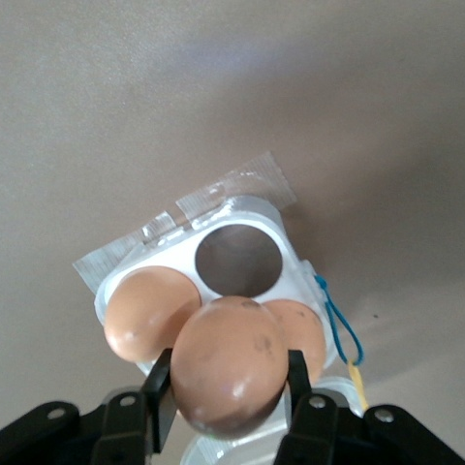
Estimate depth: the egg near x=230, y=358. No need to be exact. 13 centimeters
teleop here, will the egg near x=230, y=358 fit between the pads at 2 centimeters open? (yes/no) No
